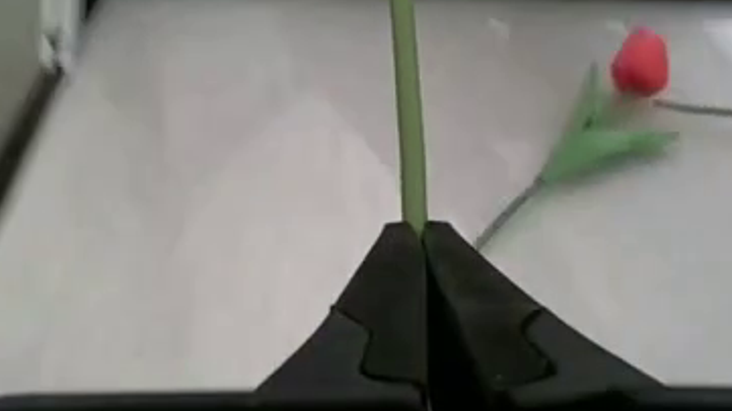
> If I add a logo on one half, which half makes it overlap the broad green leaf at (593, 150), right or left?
right
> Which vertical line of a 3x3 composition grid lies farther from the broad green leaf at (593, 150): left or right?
left
